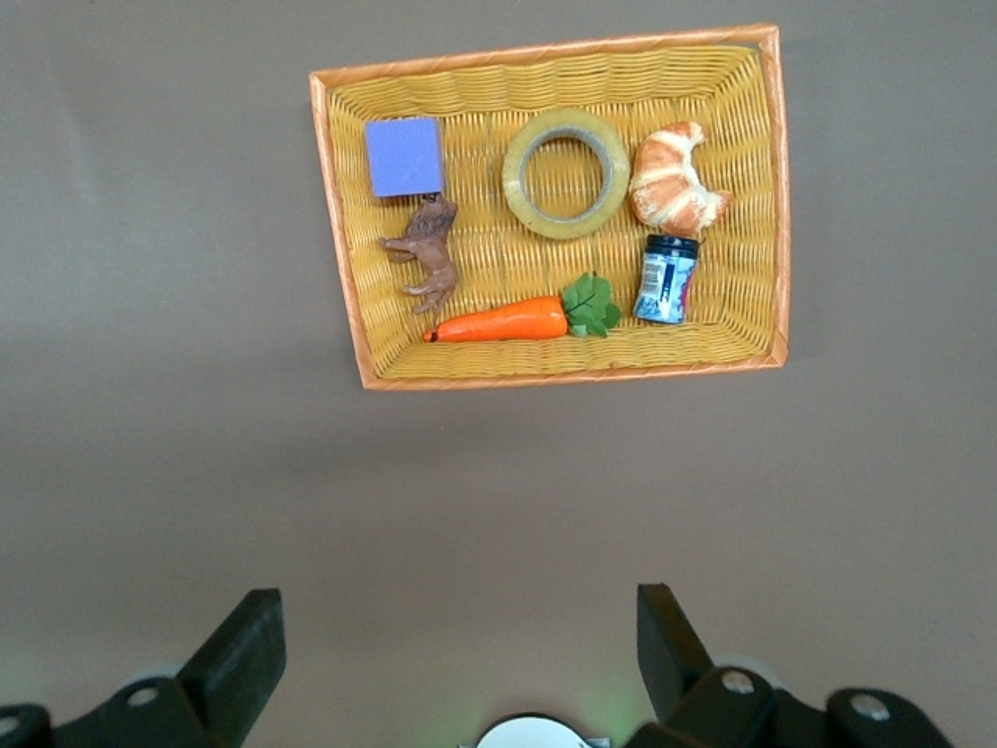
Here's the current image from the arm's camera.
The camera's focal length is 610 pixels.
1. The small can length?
approximately 77 millimetres
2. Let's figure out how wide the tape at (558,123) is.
approximately 110 millimetres
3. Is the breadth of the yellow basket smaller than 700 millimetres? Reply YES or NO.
YES
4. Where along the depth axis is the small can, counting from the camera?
approximately 544 millimetres
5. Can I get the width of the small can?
approximately 43 millimetres
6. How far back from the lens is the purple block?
approximately 511 millimetres
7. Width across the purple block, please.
approximately 62 millimetres
